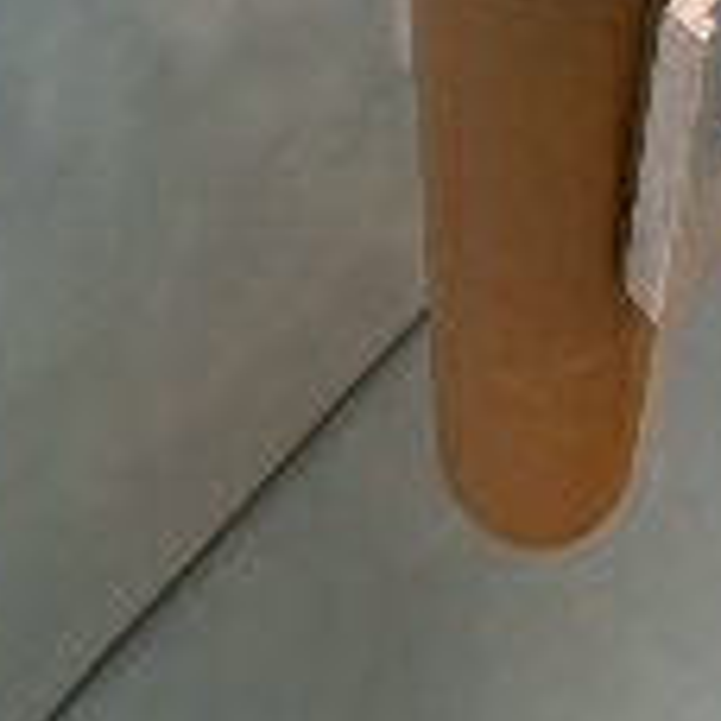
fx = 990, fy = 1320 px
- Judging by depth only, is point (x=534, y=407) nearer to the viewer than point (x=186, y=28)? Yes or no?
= yes
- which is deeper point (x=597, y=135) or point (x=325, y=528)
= point (x=325, y=528)
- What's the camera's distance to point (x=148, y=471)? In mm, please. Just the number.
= 427
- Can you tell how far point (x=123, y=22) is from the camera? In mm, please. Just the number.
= 416
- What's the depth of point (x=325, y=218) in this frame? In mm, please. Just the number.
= 459
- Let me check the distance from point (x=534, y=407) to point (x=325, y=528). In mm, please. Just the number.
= 285
